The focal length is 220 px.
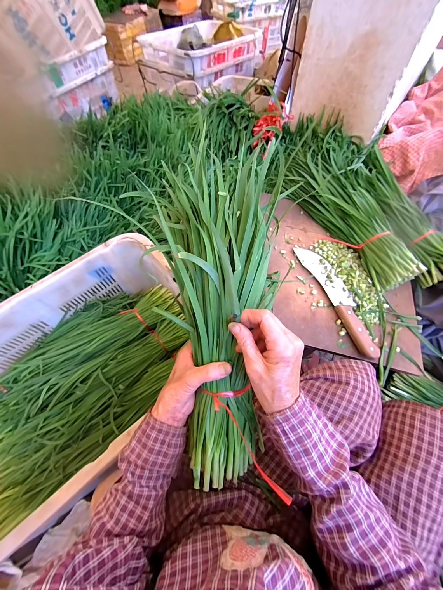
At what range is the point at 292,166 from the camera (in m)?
0.669

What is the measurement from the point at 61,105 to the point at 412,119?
160.7cm

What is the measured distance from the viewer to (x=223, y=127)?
0.692 metres

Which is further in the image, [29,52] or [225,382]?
[29,52]

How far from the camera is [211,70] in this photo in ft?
3.970

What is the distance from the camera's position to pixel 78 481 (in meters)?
0.365

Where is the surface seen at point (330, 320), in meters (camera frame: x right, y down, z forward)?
(0.240, 0.057, 0.487)

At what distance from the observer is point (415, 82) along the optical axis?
0.869 m

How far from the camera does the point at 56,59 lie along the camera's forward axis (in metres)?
1.089

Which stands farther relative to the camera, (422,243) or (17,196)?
(17,196)

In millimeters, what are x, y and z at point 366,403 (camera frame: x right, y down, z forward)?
(228, 171, 351)

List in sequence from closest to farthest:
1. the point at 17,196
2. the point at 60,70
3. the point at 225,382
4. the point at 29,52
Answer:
1. the point at 225,382
2. the point at 17,196
3. the point at 29,52
4. the point at 60,70

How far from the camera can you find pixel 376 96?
1.853 feet

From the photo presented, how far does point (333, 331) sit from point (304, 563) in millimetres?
351

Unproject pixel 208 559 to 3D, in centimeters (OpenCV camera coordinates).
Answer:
(-1.5, 28.9, 24.3)

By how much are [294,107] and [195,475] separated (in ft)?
3.120

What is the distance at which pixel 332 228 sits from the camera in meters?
0.569

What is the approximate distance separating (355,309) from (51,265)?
82.1 centimetres

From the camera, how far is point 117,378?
1.898ft

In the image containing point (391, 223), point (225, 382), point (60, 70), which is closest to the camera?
point (225, 382)

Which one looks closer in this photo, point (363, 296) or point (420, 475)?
point (420, 475)

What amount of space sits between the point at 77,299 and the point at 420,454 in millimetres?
827

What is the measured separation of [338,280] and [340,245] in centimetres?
11.1
